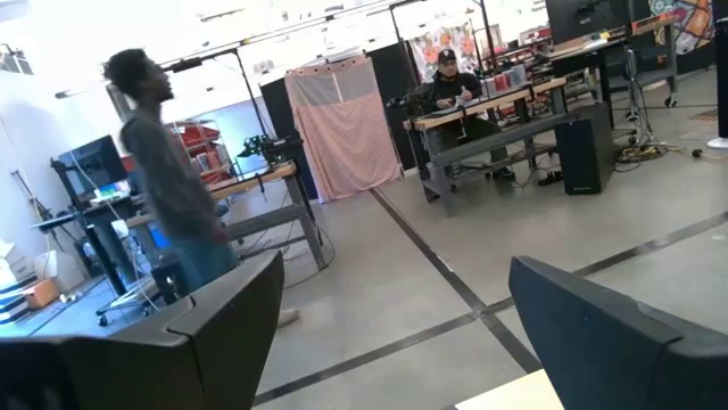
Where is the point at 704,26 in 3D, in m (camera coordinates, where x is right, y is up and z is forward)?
(3.755, 2.027, 4.175)

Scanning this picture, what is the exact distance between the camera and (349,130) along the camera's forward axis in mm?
4804

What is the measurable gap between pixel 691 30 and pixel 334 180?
454.1 centimetres

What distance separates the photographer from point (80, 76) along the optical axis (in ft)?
13.464

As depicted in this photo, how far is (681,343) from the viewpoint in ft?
0.197

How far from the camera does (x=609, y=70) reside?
12.146 feet

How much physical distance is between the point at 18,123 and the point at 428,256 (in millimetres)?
4316

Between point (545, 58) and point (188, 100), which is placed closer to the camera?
point (545, 58)

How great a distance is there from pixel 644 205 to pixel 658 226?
0.305 meters

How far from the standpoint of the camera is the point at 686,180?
8.354ft

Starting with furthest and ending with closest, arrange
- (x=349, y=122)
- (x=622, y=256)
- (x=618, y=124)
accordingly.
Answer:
(x=349, y=122), (x=618, y=124), (x=622, y=256)

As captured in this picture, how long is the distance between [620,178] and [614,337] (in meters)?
3.431

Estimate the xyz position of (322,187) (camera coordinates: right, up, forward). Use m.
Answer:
(-0.660, 0.233, 4.787)

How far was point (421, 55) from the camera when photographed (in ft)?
15.712

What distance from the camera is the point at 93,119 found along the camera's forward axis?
4.247 m

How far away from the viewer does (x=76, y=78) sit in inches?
160.95

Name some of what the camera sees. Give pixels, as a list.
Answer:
- standing person [165, 171]

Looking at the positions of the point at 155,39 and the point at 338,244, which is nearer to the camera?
the point at 338,244
